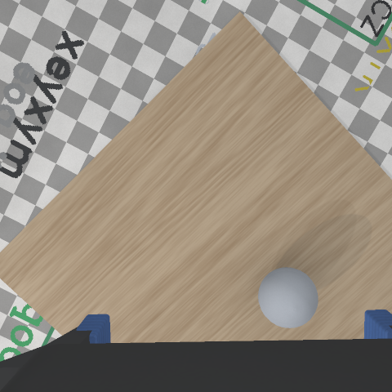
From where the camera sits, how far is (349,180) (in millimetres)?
262

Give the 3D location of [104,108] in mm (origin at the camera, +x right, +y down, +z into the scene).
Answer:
(-63, -60, 261)

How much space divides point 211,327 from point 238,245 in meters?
0.07

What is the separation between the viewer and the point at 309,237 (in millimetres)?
268

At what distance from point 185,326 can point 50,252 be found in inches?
4.38

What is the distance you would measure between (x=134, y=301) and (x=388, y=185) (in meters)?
0.20

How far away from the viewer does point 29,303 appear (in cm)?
27.9

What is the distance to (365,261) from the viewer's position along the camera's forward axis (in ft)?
0.88

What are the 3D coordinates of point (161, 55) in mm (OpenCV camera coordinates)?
(-23, -95, 255)

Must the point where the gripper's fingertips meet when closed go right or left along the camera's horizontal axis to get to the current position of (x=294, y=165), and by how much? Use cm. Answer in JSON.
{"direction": "right", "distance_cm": 5.4}

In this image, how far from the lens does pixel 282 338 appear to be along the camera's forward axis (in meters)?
0.28

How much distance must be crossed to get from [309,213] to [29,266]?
20.4cm

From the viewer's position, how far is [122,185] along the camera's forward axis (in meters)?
0.27

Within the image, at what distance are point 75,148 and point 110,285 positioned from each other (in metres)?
0.10

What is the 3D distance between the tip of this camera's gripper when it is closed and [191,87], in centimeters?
17.7

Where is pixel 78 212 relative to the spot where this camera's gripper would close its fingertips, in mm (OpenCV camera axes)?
(-98, -39, 137)

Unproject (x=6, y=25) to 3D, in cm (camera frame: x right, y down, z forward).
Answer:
(-12.6, -11.4, 25.5)

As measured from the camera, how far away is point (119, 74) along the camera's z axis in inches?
10.15

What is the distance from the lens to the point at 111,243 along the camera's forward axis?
0.27m

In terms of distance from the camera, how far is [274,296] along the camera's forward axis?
23.8 cm

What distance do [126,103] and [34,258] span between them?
5.07 inches
